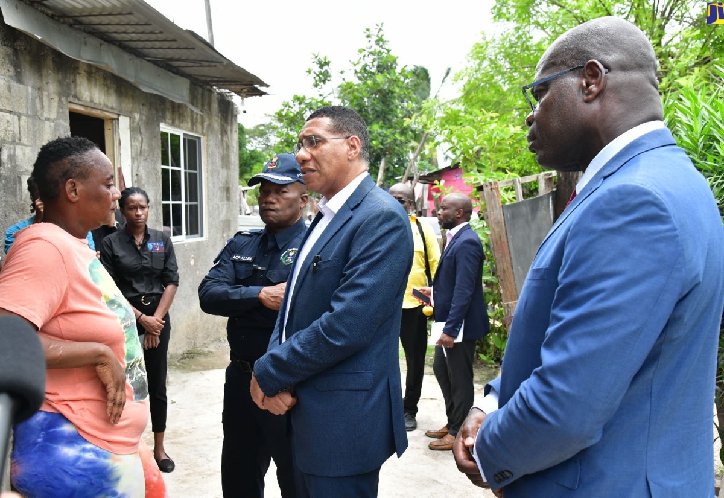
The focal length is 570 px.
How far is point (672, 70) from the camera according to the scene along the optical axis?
340 inches

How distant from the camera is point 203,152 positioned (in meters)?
8.04

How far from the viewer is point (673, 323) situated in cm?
118

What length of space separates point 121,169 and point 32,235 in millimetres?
4529

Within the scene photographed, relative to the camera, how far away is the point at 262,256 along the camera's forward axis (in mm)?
3266

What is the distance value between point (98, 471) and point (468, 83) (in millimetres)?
12618

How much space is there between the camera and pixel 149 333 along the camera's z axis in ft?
14.3

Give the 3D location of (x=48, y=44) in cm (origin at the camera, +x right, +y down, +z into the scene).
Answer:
(-256, -167, 462)

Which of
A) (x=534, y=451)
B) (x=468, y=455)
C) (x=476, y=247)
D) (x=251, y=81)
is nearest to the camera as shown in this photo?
(x=534, y=451)

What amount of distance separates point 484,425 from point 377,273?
87 centimetres

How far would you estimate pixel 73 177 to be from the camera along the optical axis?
216 centimetres

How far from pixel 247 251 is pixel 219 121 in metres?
5.71

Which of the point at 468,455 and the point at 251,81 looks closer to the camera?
the point at 468,455

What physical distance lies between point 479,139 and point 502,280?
1.84 meters

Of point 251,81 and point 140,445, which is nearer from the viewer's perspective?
point 140,445

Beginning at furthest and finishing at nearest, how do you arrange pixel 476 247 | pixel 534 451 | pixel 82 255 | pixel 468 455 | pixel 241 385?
pixel 476 247 > pixel 241 385 > pixel 82 255 > pixel 468 455 > pixel 534 451

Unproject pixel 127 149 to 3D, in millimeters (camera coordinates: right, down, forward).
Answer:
(-2592, -1101, 6258)

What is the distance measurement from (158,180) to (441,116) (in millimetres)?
6737

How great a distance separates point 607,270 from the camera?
1.15 meters

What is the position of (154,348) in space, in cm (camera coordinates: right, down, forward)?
(-161, 77, 438)

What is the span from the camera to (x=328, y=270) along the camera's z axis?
227 centimetres

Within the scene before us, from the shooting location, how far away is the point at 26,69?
4.74m

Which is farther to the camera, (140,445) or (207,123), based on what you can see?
(207,123)
